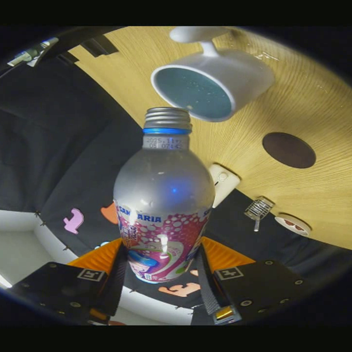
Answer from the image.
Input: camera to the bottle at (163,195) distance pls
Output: 7.8 cm
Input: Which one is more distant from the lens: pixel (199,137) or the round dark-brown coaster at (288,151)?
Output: Pixel (199,137)
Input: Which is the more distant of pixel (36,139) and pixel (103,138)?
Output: Pixel (103,138)
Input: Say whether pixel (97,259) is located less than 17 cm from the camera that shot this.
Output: Yes
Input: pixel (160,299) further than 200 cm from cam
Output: No
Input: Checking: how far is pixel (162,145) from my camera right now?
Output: 8.7 cm
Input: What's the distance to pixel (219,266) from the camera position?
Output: 8.3 cm
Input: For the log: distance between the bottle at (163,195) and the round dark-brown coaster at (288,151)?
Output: 22.5 cm
